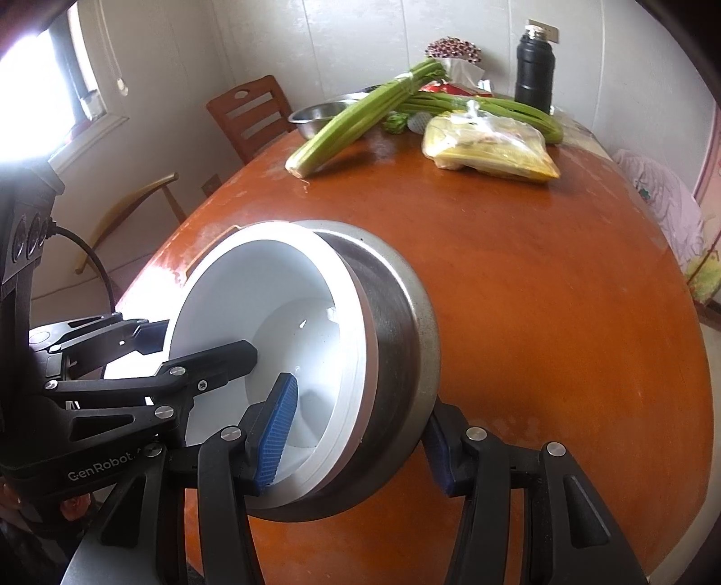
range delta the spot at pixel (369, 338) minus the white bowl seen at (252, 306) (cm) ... -5.8
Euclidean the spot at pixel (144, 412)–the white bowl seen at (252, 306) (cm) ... 7.9
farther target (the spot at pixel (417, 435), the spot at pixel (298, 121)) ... spot at pixel (298, 121)
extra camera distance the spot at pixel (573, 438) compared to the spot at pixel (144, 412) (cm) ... 7.8
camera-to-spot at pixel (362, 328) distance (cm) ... 7.6
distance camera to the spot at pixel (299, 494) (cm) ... 6.8
